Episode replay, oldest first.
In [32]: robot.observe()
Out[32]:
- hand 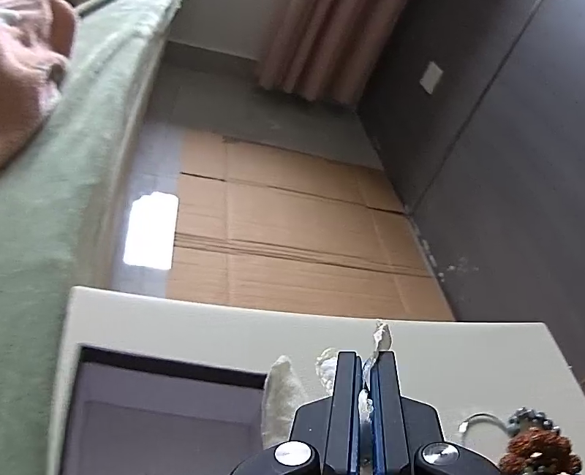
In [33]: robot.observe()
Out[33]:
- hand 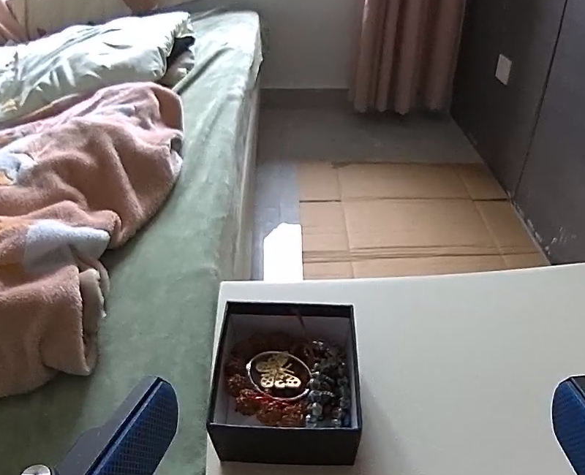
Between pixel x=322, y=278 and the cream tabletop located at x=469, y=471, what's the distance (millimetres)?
813 millimetres
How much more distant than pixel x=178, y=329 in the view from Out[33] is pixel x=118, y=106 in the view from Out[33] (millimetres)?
249 millimetres
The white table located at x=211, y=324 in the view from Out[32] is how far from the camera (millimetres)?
303 millimetres
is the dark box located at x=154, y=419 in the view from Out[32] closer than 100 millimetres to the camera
no
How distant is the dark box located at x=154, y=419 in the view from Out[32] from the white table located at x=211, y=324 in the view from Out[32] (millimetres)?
85 millimetres
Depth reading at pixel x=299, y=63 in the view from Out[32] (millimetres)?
1530 millimetres
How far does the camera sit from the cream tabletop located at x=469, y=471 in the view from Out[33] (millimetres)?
292 millimetres
